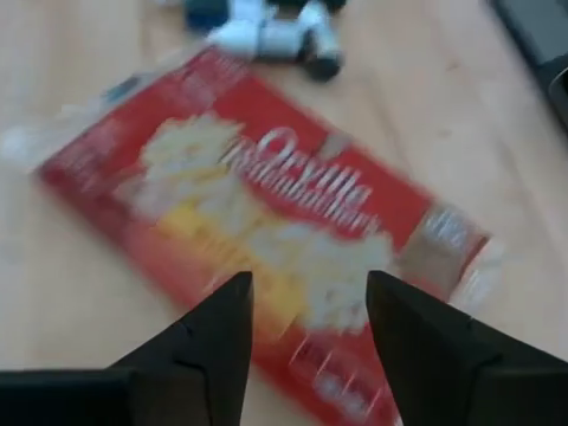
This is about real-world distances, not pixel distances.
The spot at pixel (326, 169) and the spot at pixel (214, 152) sit about 47 millimeters from each other.
In camera coordinates, the spot at pixel (394, 231) has a depth of 156 millimeters.
In this photo, of the spot at pixel (454, 227) and the spot at pixel (47, 166), the more distant one is the spot at pixel (454, 227).
Relative to the camera, the spot at pixel (563, 178) sits at a depth of 211 millimeters.
In camera coordinates, the spot at pixel (219, 44) has a depth of 188 millimeters.
The depth of the spot at pixel (214, 152) is 159 millimeters.
The spot at pixel (326, 169) lies at roughly 164 millimeters from the camera.
